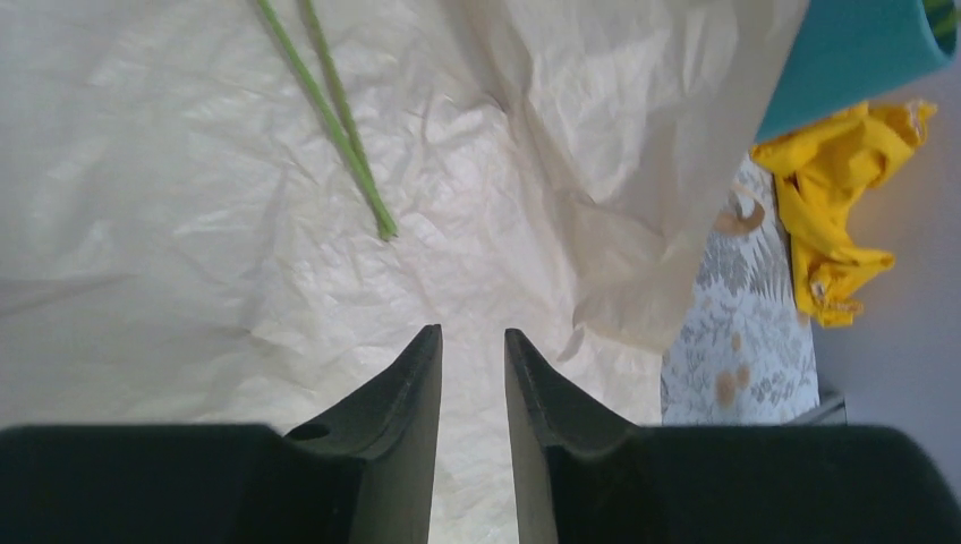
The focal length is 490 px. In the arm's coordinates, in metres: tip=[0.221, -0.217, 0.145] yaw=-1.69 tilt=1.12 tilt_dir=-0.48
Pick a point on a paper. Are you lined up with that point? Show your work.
Paper: pixel (211, 300)
Spot straight below the gripper: (327, 338)
Offset right in the image ~ -0.056 m
Offset up in the image ~ 0.017 m
Image right, in the arm's axes = (cos(yaw), sin(yaw)) = (cos(-1.69), sin(-1.69)) = (-0.119, -0.993)
Image up, in the arm's axes = (-sin(yaw), cos(yaw)) = (0.993, -0.119)
Move = offset right * image right + offset up * image up = -0.056 * (-0.119, -0.993) + 0.017 * (0.993, -0.119) = (0.024, 0.054) m
Target = tip + move = (0.221, -0.217) + (0.024, 0.054) = (0.245, -0.163) m
Distance to move = sqrt(0.024**2 + 0.054**2) = 0.059 m
Lined up (within 0.02 m)? 0.059 >= 0.02, so no
